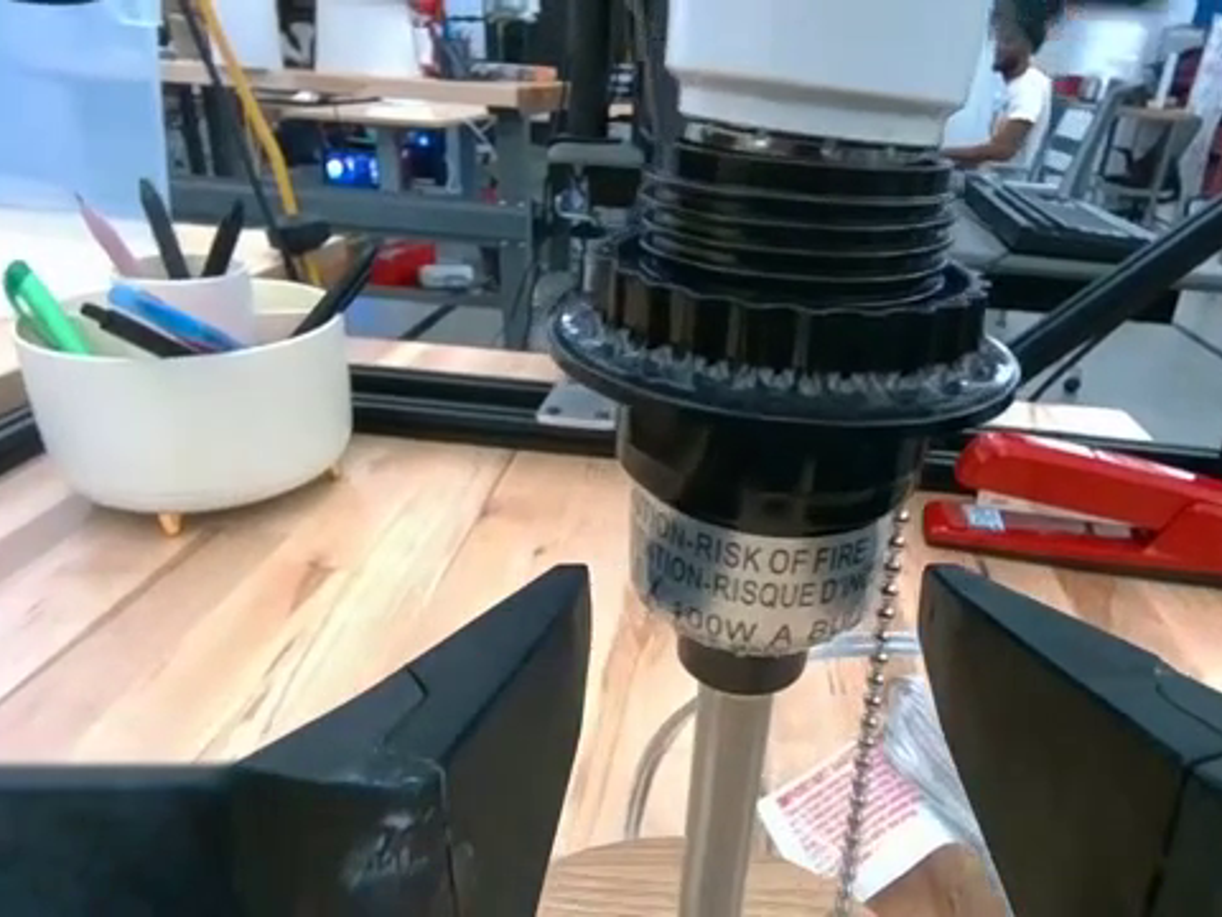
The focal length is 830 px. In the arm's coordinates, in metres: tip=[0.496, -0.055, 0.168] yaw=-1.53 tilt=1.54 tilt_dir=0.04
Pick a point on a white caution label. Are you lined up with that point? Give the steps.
White caution label: at (757, 594)
Where the gripper would land if lowered vertically: (753, 682)
Offset right in the image: about -0.001 m
Offset up in the image: about -0.009 m (measured parallel to the ground, though from here the point appears above the landing spot)
Image right, in the arm's axes = (cos(yaw), sin(yaw)) = (cos(-1.53), sin(-1.53)) = (0.041, -0.999)
Image up, in the arm's axes = (-sin(yaw), cos(yaw)) = (0.999, 0.041)
Move = offset right * image right + offset up * image up = -0.001 * (0.041, -0.999) + (-0.009) * (0.999, 0.041) = (-0.009, 0.001) m
Target = tip + move = (0.496, -0.055) + (-0.009, 0.001) = (0.487, -0.054) m
Length of the move = sqrt((-0.009)^2 + 0.001^2) = 0.009 m
Lined up (within 0.02 m)? 0.009 < 0.02, so yes
